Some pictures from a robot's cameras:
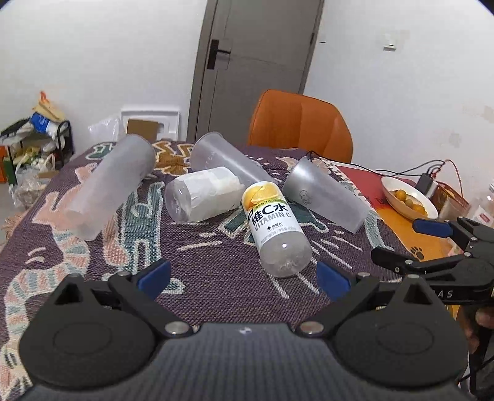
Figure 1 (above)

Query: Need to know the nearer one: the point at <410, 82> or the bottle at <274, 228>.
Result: Comparing the point at <410, 82> and the bottle at <274, 228>, the smaller distance from the camera belongs to the bottle at <274, 228>.
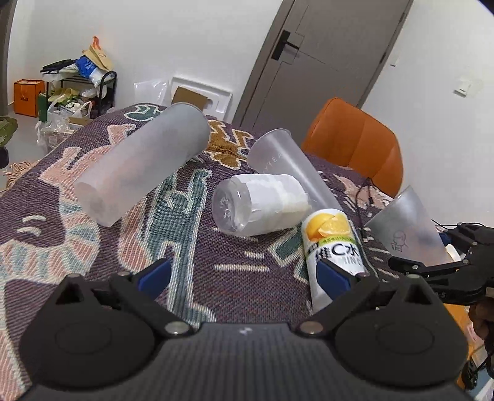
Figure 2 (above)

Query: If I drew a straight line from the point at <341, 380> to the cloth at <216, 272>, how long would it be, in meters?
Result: The distance of the point at <341, 380> from the cloth at <216, 272> is about 0.187 meters.
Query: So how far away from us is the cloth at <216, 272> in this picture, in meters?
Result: The photo places the cloth at <216, 272> at a depth of 0.216 meters.
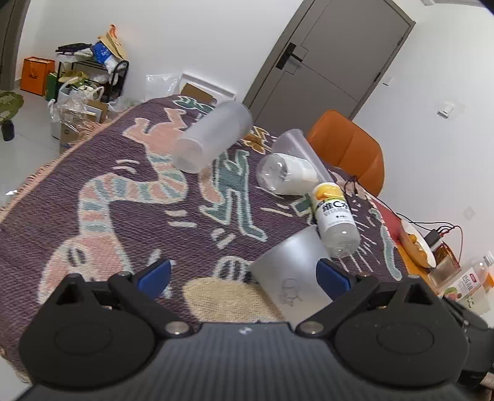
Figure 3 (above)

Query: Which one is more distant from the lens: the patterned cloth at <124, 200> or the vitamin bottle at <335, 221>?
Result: Depth comparison of the patterned cloth at <124, 200> and the vitamin bottle at <335, 221>: the farther is the vitamin bottle.
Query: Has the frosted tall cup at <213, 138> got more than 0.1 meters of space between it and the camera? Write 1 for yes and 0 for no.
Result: 1
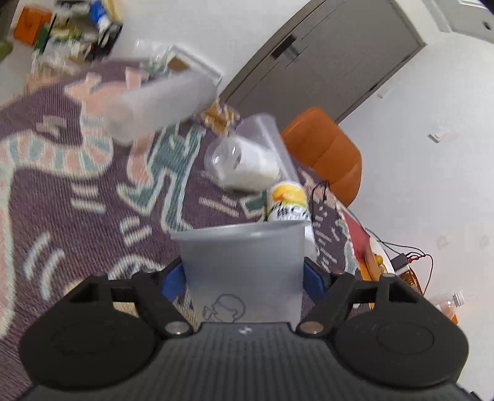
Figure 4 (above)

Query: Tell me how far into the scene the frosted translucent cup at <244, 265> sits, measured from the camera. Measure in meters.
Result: Looking through the camera, the frosted translucent cup at <244, 265> is about 0.108 meters away.
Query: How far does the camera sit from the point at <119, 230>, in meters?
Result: Along the camera's viewing axis, the point at <119, 230> is 0.179 meters out.
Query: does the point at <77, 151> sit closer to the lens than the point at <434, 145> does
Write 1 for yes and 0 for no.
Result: 1
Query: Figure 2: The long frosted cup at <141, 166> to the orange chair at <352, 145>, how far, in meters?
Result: The estimated distance from the orange chair at <352, 145> to the long frosted cup at <141, 166> is 0.771 meters.
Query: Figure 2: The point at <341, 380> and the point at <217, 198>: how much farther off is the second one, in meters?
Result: The point at <217, 198> is farther from the camera than the point at <341, 380> by 0.210 meters.
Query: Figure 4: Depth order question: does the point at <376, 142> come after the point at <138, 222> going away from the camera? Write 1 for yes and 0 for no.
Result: 1
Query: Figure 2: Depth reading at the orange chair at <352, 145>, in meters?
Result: Along the camera's viewing axis, the orange chair at <352, 145> is 0.768 meters out.
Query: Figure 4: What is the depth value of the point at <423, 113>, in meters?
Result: Seen from the camera, the point at <423, 113> lies at a depth of 1.008 meters.
